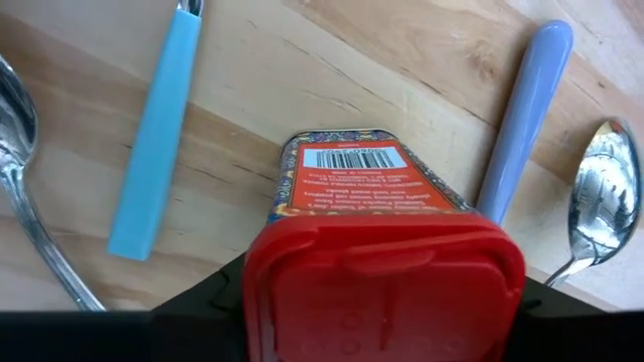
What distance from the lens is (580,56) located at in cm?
12.9

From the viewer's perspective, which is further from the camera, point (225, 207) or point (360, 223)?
point (225, 207)

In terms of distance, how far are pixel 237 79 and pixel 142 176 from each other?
1.90 inches

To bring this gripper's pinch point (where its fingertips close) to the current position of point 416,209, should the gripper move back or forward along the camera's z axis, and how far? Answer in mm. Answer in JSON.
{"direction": "back", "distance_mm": 50}

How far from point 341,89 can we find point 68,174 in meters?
0.106

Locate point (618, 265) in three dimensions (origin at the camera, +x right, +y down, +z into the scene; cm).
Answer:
(15.6, 4.4, 17.2)

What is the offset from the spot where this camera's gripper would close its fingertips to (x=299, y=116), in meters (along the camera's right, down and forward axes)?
(-0.020, -0.045, 0.013)

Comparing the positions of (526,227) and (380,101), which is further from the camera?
(526,227)

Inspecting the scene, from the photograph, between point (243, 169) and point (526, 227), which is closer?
point (243, 169)

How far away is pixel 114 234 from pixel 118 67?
0.060 m

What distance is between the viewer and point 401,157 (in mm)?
91

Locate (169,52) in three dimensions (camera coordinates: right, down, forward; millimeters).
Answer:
(-50, -42, 104)

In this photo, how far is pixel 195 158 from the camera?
12.4 centimetres

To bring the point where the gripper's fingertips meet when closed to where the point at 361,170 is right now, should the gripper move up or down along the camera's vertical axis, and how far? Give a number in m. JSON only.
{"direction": "up", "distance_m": 0.022}

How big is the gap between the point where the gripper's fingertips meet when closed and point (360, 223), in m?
0.057

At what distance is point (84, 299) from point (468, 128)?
176 mm

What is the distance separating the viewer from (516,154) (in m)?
0.132

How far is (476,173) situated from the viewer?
14.1cm

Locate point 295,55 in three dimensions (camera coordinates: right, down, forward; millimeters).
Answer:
(-10, -46, 115)

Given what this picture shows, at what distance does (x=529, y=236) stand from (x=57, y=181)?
0.670 ft

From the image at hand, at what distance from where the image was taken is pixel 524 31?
0.401 ft

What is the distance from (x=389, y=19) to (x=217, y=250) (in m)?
0.113

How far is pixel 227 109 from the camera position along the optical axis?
4.68 inches

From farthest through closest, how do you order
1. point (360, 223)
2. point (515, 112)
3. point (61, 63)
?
point (515, 112), point (61, 63), point (360, 223)

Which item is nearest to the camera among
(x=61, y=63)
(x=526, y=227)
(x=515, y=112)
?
(x=61, y=63)

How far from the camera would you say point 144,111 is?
0.109 meters

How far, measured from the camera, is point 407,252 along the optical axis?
52 mm
